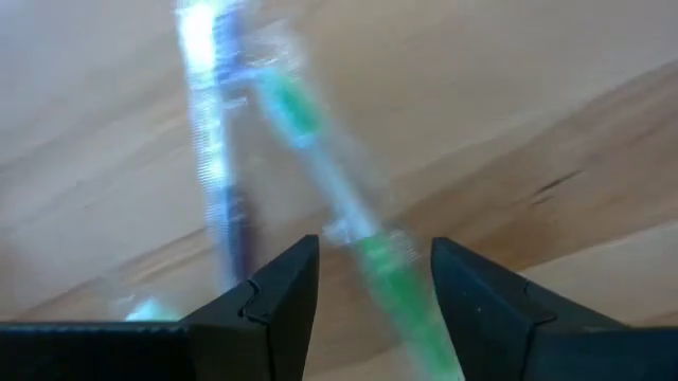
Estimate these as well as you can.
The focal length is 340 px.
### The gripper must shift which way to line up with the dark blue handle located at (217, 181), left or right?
left

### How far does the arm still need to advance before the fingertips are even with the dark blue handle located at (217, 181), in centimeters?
2.2

